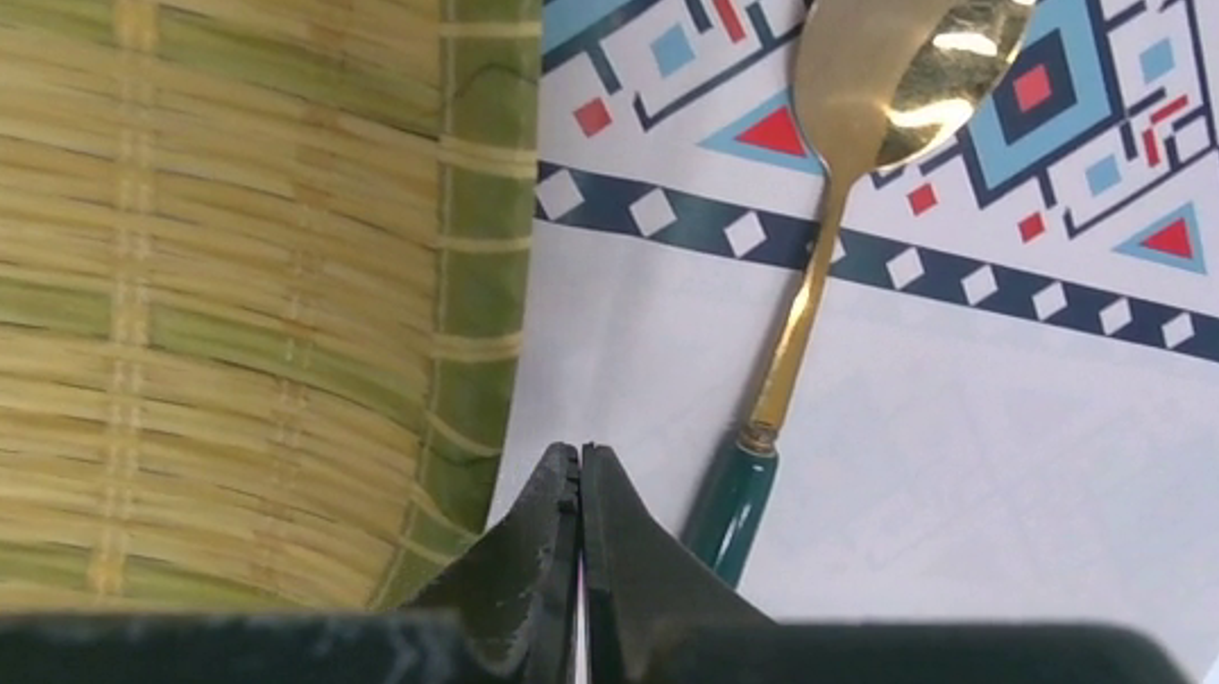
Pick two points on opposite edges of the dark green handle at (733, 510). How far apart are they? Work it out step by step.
Actual size: about 1.3 cm
Edge pixels: (699, 498), (760, 521)
Size in pixels = sqrt((760 - 699)^2 + (521 - 498)^2) = 65 px
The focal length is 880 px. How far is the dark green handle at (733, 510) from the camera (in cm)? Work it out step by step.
Depth = focal length * actual size / size in pixels = 880 * 1.3 / 65 = 17.6 cm
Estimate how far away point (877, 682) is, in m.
0.03
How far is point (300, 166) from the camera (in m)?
0.13
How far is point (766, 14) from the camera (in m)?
0.15
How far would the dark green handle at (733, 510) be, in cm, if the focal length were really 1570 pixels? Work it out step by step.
Depth = focal length * actual size / size in pixels = 1570 * 1.3 / 65 = 31.4 cm
